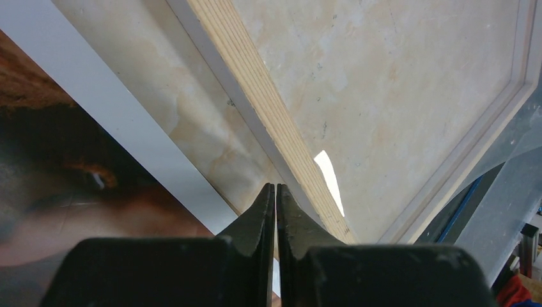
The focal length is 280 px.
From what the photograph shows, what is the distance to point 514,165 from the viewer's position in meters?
0.452

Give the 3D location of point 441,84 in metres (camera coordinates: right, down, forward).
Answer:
(0.150, -0.062, 0.248)

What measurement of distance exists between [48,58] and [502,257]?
85.5 cm

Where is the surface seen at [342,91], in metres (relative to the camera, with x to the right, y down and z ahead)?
(0.043, -0.040, 0.179)

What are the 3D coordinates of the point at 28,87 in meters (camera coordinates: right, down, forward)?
(-0.081, -0.021, 0.089)

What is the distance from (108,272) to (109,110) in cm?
9.0

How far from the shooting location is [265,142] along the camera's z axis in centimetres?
15.3

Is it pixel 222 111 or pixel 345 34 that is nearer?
pixel 222 111

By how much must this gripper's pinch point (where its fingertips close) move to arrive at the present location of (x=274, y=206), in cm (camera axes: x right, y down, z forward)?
(0.0, 0.2, -3.9)

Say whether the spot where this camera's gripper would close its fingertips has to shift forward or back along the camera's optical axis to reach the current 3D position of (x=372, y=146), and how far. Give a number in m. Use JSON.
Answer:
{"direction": "forward", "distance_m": 0.068}

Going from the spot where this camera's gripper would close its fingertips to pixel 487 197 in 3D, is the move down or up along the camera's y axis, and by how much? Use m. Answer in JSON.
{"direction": "down", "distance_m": 0.050}

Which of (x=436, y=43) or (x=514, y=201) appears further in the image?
(x=514, y=201)

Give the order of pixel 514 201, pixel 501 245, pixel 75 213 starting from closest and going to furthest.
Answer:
pixel 75 213
pixel 514 201
pixel 501 245

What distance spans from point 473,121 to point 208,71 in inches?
12.62

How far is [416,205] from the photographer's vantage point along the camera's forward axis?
286 mm

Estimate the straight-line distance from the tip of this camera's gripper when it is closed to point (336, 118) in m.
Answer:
0.068

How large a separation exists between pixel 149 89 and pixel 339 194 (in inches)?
6.01

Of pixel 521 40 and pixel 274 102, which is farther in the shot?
pixel 521 40

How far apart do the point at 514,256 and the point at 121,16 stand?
3.744ft

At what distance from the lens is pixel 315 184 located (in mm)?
162

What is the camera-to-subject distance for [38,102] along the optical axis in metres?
0.091

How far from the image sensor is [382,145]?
225 millimetres

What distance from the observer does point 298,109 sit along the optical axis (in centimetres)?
16.3

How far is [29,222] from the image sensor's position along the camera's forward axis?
0.331 ft

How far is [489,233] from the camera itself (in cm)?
50.2

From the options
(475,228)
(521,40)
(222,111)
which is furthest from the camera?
(475,228)

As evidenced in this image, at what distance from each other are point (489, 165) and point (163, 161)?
438 millimetres
